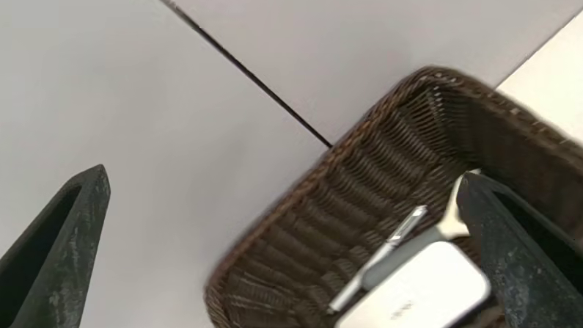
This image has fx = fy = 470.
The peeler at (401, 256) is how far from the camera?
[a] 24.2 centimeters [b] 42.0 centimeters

b

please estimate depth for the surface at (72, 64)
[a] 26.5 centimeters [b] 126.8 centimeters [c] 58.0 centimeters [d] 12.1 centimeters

a

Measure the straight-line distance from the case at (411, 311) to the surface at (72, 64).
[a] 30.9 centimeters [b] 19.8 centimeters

a

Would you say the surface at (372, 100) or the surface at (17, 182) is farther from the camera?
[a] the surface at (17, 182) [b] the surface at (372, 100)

b

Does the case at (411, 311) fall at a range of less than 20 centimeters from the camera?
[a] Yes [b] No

b

